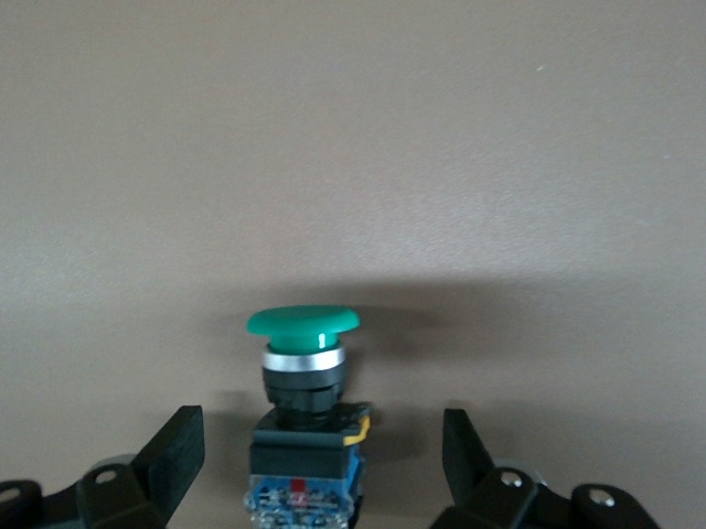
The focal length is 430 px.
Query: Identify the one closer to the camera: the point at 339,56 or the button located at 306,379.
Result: the button located at 306,379
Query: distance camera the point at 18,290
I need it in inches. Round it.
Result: 8 in
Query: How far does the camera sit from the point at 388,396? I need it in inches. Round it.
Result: 6 in
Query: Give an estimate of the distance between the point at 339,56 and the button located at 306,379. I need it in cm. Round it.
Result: 13 cm
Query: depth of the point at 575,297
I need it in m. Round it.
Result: 0.15 m
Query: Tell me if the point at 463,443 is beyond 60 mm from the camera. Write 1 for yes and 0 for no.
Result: 1
